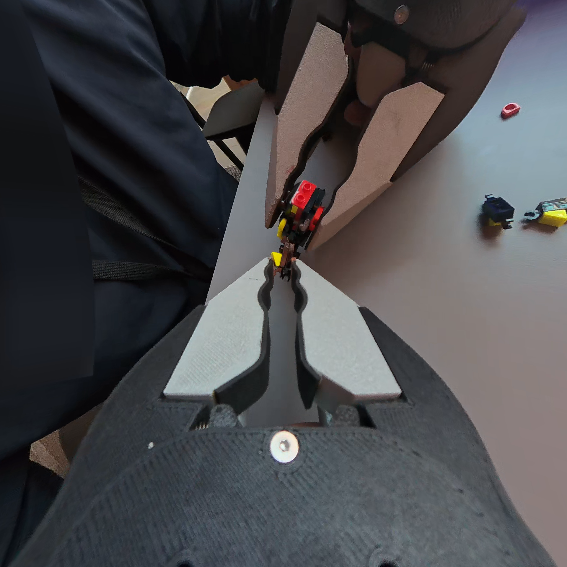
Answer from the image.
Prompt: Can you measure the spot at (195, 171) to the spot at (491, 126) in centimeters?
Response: About 26.2 cm, straight-line.

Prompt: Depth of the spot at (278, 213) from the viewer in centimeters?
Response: About 15.7 cm.

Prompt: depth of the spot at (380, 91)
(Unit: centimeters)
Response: Estimated at 13.5 cm.

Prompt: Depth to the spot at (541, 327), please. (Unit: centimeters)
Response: About 12.1 cm from the camera.

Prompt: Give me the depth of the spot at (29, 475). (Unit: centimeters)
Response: Its depth is about 21.4 cm.

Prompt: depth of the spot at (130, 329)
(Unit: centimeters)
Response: I'd estimate 24.6 cm.

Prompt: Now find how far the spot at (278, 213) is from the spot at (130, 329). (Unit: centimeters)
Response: Somewhere around 20.1 cm.

